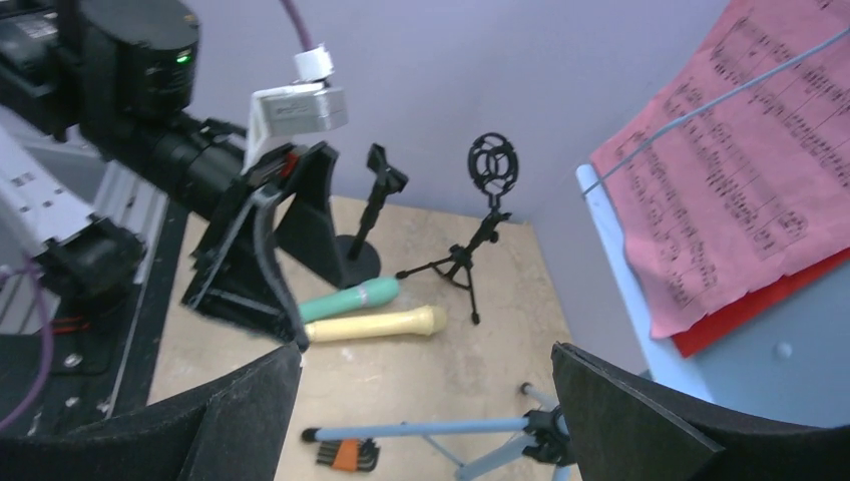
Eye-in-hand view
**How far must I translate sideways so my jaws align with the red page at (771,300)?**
179 millimeters right

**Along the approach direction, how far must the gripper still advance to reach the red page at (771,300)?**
60 millimeters

